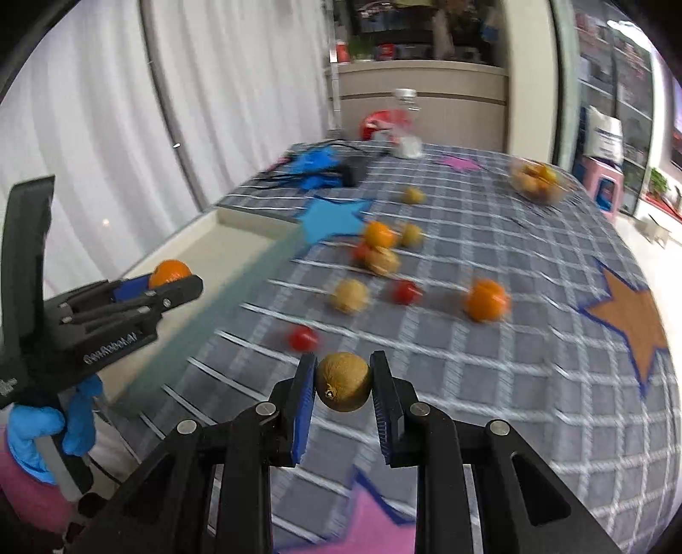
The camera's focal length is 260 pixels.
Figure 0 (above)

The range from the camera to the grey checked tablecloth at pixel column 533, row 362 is 16.5 centimeters.
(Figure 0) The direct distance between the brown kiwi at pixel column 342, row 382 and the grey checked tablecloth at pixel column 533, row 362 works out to 16.8 centimeters.
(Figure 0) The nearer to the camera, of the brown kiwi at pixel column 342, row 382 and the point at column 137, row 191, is the brown kiwi at pixel column 342, row 382.
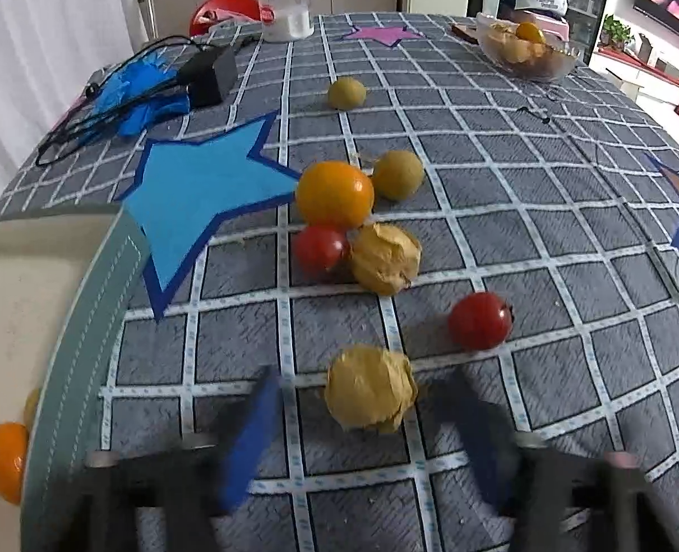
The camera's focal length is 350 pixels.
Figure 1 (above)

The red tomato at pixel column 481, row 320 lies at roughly 11.7 centimeters from the camera.
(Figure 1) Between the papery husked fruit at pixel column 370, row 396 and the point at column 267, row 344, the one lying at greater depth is the point at column 267, row 344.
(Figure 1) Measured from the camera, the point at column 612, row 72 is 143.8 centimeters away.
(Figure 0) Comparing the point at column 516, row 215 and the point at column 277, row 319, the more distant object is the point at column 516, row 215.
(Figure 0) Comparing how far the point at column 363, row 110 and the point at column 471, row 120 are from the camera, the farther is the point at column 363, row 110.
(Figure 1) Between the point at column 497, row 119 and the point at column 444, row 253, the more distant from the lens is the point at column 497, row 119.
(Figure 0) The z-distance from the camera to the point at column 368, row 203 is 37.5 centimeters.
